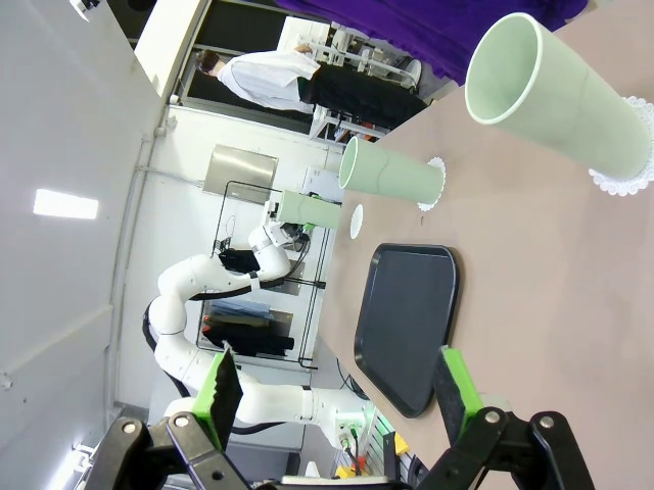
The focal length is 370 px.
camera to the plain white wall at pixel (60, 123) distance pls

Close to 219.3 centimeters.

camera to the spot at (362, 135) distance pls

Close to 331.1 centimeters.

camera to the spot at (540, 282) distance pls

Close to 34.2 centimeters.

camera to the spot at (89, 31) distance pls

Close to 210.0 centimeters.

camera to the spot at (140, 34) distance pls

Close to 360.1 centimeters.

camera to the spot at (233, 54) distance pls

Close to 415.6 centimeters.

